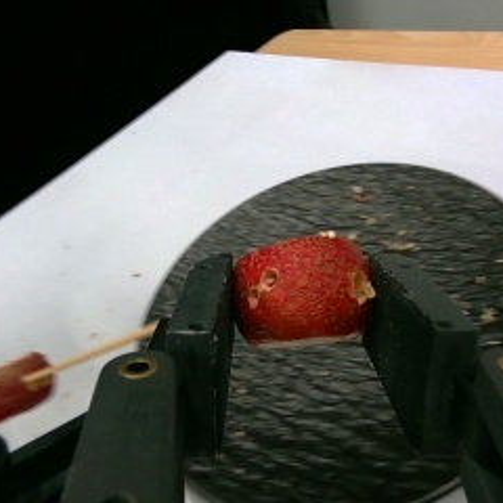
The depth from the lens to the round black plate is 7.4 inches.
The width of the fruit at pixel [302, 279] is 1.1 inches.
